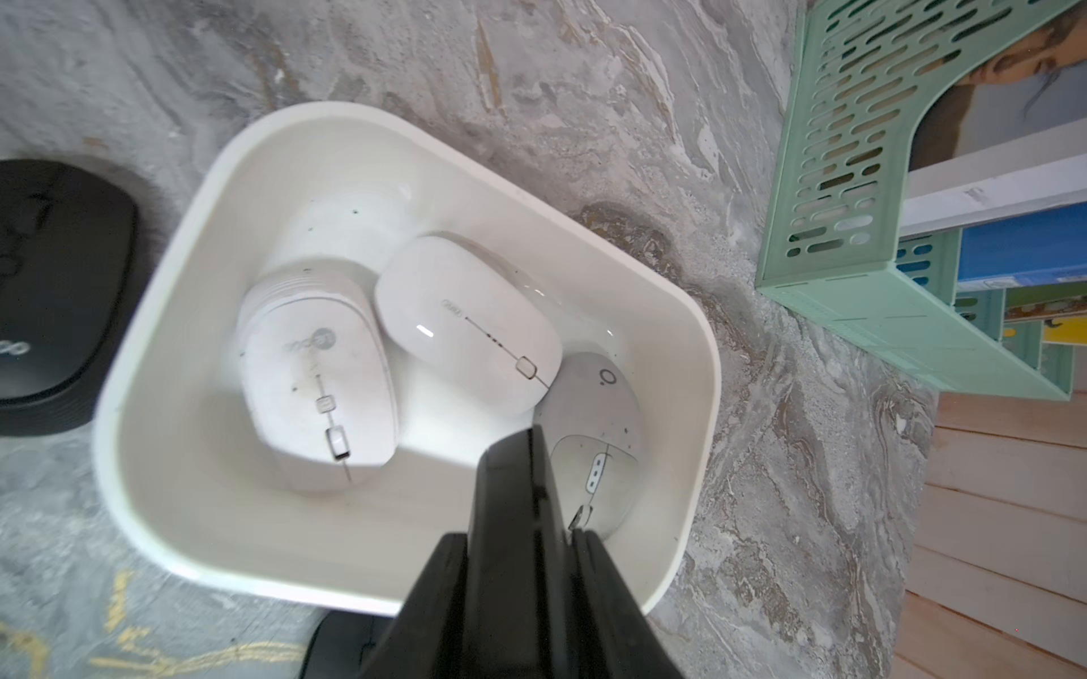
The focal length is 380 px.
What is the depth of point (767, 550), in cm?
32.7
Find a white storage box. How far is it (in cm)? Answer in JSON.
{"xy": [330, 182], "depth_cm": 18.5}
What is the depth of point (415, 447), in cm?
21.2
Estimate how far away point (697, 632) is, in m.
0.294
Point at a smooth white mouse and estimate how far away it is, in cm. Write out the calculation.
Location: (454, 312)
Edge pixels: (387, 266), (551, 381)
Span in pixels = sqrt((551 - 387)^2 + (381 - 266)^2) = 200 px
Real span: about 10.9 cm
Depth = focal length * real span / span in pixels = 380 * 10.9 / 200 = 20.7 cm
